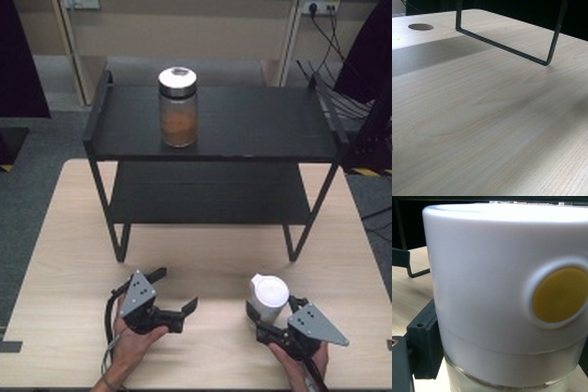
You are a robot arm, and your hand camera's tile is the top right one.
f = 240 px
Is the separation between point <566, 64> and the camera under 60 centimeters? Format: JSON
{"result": true}
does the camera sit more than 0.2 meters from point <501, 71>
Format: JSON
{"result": true}
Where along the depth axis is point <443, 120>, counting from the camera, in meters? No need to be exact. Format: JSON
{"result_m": 0.20}
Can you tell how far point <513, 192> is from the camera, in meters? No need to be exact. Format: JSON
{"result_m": 0.15}
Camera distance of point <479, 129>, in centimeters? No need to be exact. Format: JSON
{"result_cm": 20}
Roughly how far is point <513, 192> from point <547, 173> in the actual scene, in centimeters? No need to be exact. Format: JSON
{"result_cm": 3}
